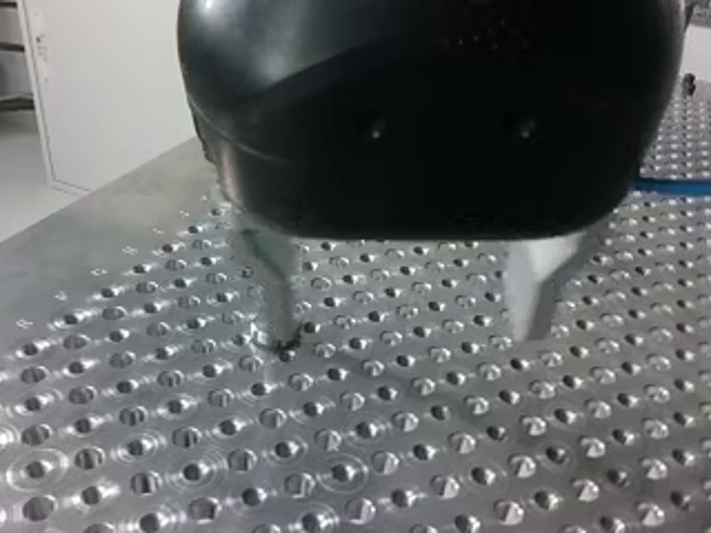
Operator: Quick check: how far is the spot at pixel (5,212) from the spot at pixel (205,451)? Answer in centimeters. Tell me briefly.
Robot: ~159.7 cm
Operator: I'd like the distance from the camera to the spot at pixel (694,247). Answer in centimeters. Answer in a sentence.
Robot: Its depth is about 35.7 cm.
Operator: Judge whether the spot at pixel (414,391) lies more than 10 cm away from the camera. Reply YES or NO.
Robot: YES
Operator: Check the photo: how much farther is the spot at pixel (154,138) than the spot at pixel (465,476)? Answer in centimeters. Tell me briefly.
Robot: 130.4 cm behind.
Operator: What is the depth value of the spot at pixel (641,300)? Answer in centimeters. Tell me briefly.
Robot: Close to 30.9 cm.
